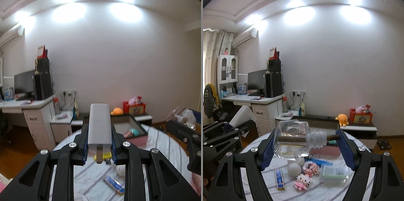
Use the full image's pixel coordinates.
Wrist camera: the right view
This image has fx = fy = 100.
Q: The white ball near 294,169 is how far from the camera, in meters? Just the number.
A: 0.226
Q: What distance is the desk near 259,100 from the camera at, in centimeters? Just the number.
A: 120.6
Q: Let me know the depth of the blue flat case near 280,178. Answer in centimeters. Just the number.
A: 20.3
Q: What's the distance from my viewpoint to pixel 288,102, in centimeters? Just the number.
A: 164.4
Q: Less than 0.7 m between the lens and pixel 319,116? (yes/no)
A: No
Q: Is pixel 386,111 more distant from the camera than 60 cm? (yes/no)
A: Yes
